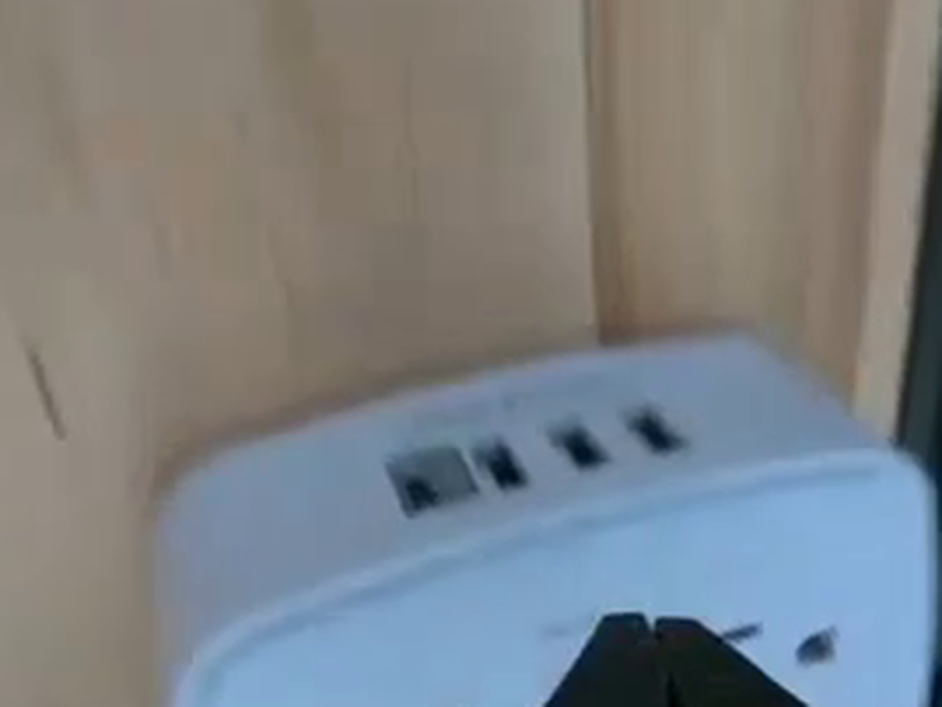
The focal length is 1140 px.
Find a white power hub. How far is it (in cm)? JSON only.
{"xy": [541, 621], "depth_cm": 16.3}
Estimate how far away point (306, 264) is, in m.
0.170
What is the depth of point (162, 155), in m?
0.155
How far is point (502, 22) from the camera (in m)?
0.163
